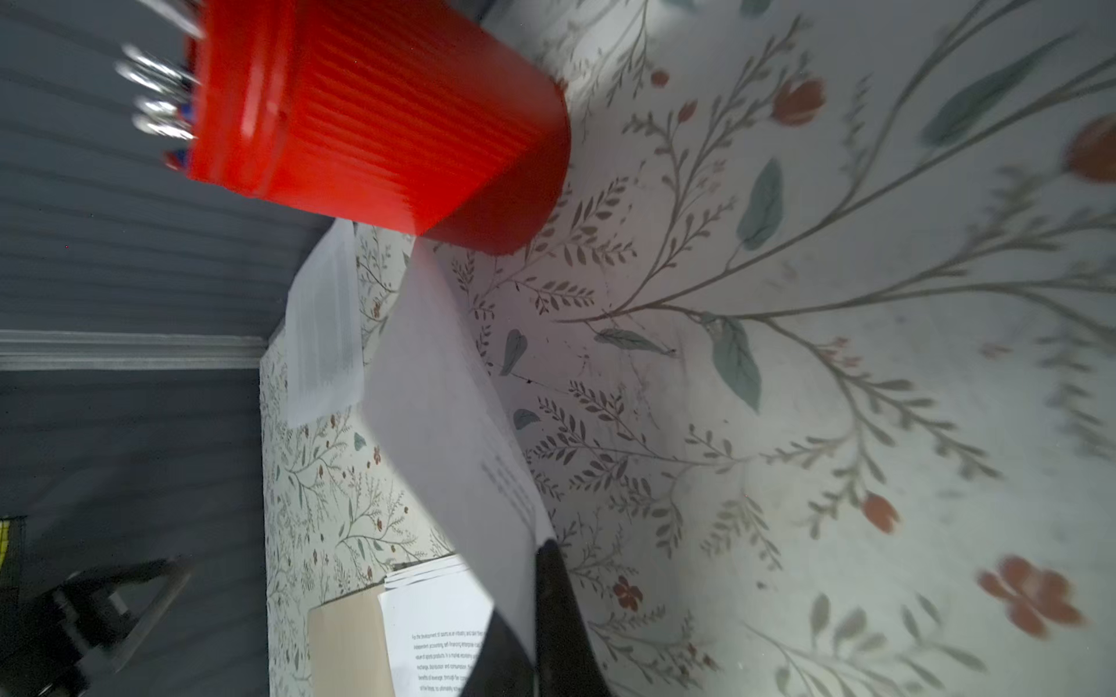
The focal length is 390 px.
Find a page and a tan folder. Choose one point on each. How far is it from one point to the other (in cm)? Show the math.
Page: pixel (323, 301), depth: about 50.4 cm
Tan folder: pixel (350, 671), depth: about 40.2 cm
Difference across the image: about 37.6 cm
Depth difference = 50.4 - 40.2 = 10.2 cm
Distance = sqrt(difference across the image^2 + depth difference^2) = sqrt(37.6^2 + 10.2^2) = 39.0 cm
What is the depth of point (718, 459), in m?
0.155
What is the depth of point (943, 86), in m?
0.114
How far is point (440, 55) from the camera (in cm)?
15.6
